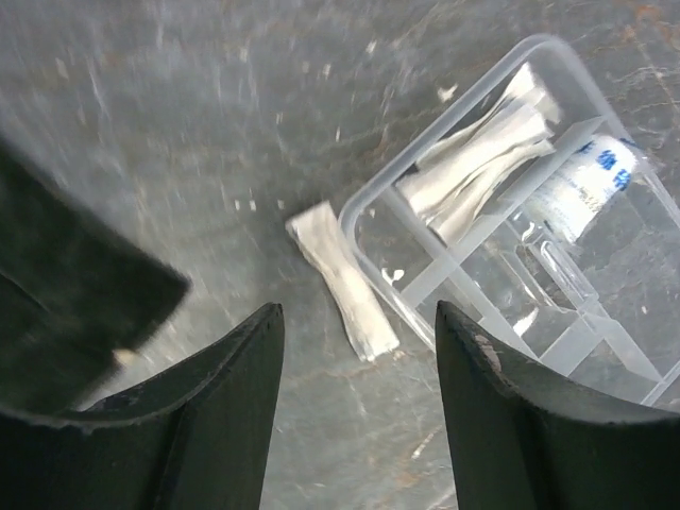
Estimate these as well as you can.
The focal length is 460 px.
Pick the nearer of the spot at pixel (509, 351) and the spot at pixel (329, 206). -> the spot at pixel (509, 351)
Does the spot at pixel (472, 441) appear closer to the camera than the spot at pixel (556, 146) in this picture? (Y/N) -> Y
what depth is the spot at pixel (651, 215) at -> roughly 27.2 centimetres
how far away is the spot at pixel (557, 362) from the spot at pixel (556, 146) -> roughly 12.7 centimetres
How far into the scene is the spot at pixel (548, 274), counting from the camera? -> roughly 26.2 centimetres
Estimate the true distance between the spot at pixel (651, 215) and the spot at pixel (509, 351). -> roughly 23.7 centimetres
